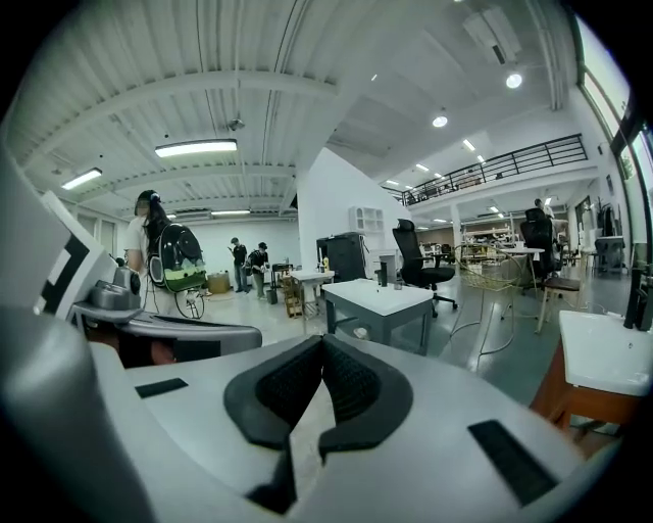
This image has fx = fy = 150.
The vector from the surface at (430, 352) to the surface at (275, 170) has a length of 3.5 meters.
In this image, the depth of the surface at (366, 137) is roughly 5.9 meters.
The distance from the camera to the surface at (306, 155) is 2.3 meters.
The surface at (213, 218) sits 4.6 meters from the camera.
